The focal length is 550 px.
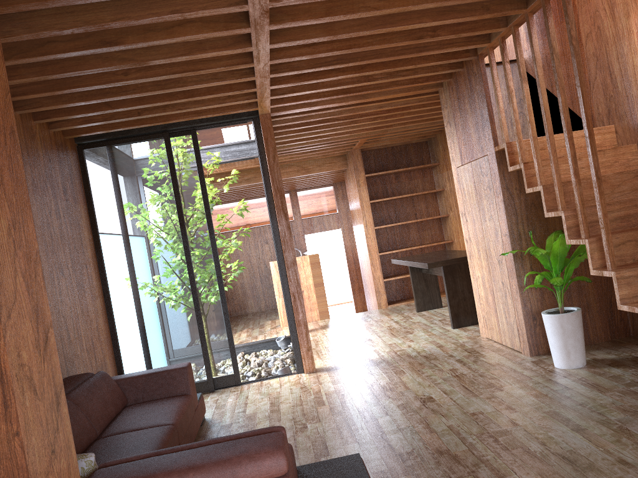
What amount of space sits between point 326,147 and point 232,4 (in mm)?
4640

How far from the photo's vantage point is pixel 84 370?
3954 millimetres

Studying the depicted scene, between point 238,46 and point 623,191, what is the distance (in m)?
2.58

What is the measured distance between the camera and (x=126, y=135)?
15.5ft

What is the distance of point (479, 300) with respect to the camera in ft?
16.4

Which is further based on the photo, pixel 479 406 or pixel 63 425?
pixel 479 406

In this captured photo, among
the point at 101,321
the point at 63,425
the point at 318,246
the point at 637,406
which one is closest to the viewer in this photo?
the point at 63,425

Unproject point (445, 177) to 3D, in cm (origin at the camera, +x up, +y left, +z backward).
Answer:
(91, -167, -783)

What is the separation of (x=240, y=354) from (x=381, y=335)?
1.84 m

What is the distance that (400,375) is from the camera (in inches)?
167

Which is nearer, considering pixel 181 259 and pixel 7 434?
pixel 7 434

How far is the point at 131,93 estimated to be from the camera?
143 inches

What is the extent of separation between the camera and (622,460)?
2.35 metres

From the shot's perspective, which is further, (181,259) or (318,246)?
(318,246)

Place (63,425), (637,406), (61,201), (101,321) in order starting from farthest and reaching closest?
(101,321) > (61,201) > (637,406) > (63,425)

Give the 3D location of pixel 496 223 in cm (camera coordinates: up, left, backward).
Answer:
(15, -132, -431)

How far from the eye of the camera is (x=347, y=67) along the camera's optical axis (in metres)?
4.06

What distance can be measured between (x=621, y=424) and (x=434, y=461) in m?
0.94

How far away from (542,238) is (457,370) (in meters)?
1.18

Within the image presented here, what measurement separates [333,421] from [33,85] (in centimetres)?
274

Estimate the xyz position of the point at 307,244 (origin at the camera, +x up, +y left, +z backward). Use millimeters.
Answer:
(-48, 465, -12483)

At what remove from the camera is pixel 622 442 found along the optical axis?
8.24ft

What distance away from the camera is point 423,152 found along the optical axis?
8.33m
